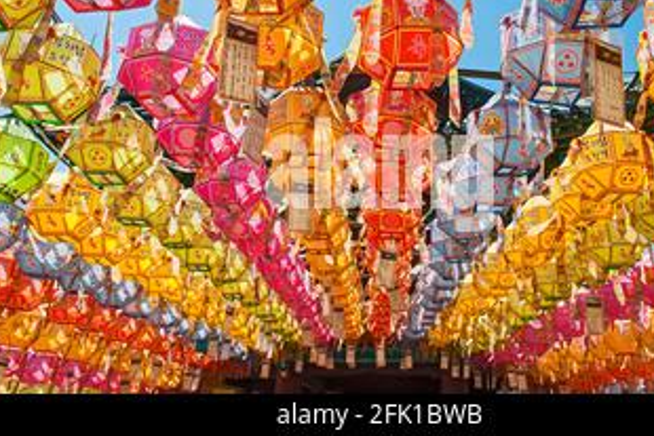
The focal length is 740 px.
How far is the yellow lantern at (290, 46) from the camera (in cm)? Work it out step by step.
Edges: (314, 5), (263, 84)
True size ~ 42.5 cm
Apparent size = sqrt((314 - 263)**2 + (84 - 5)**2) = 94 px
Depth = focal length * true size / apparent size = 740 * 42.5 / 94 = 334.6 cm
